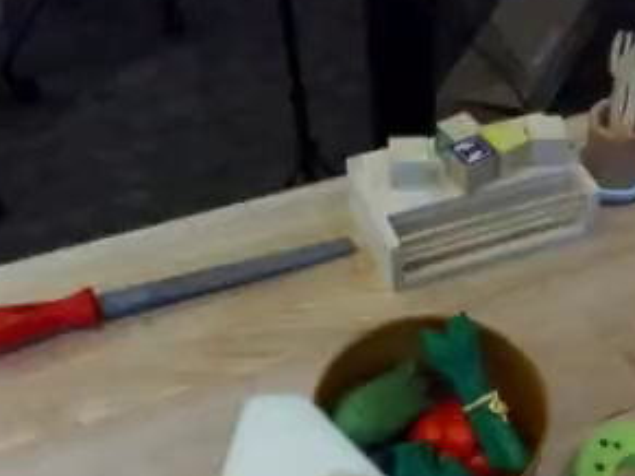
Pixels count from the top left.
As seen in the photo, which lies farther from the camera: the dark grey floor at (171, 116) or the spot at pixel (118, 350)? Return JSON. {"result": "dark grey floor at (171, 116)"}
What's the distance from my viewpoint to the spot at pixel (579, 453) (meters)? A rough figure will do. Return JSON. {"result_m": 0.5}
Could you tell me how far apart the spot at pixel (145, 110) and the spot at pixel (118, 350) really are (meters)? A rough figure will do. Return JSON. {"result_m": 1.8}
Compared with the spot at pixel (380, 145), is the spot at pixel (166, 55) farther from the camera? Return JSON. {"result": true}
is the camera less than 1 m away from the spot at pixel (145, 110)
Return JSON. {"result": false}
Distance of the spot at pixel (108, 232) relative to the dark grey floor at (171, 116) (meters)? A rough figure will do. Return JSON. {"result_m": 0.4}
